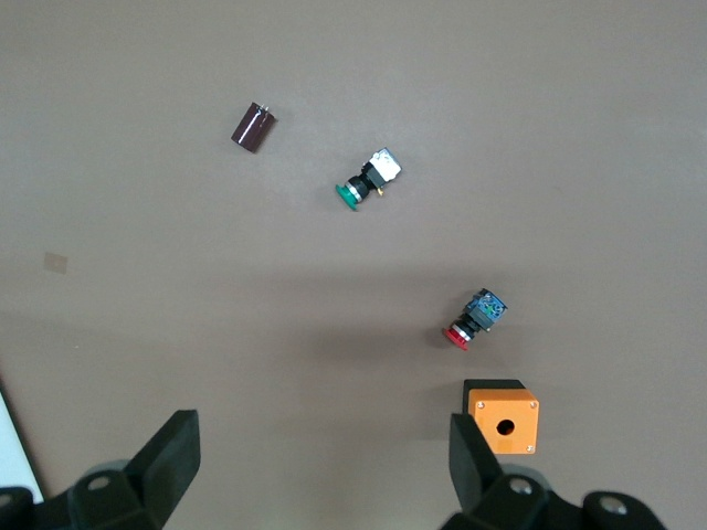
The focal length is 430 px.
The surface at (285, 120) lies at roughly 20.6 inches from the camera.
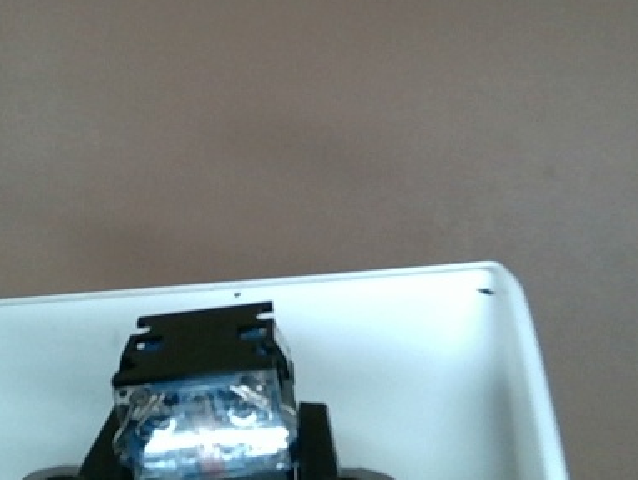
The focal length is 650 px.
The surface at (117, 141) lies at roughly 18.6 inches from the camera.
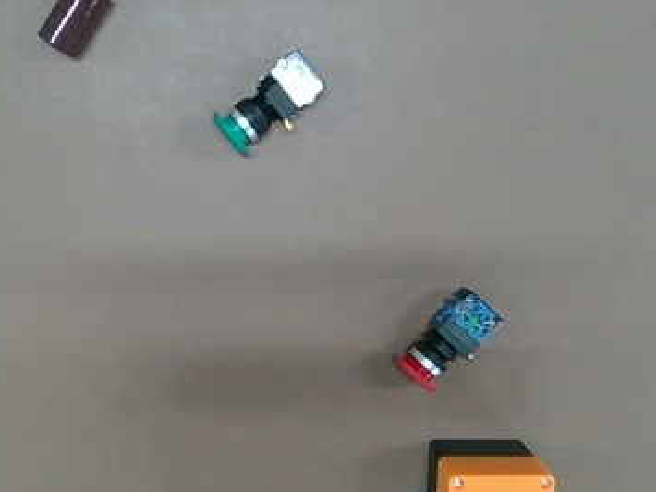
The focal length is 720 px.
The surface at (571, 411) lies at roughly 23.4 inches from the camera.
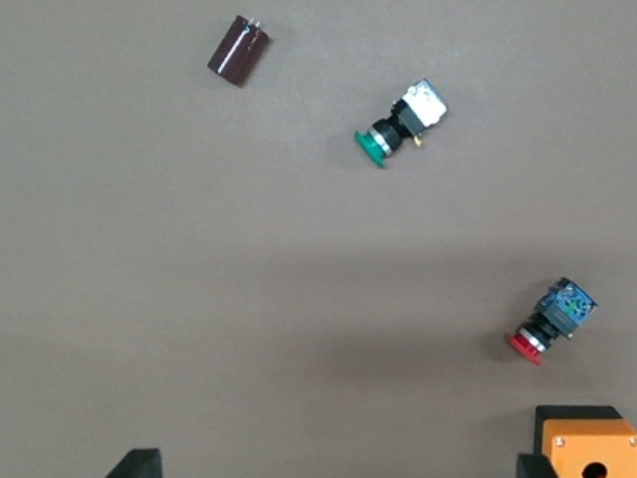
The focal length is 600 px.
The surface at (24, 81) lies at roughly 22.3 inches from the camera.
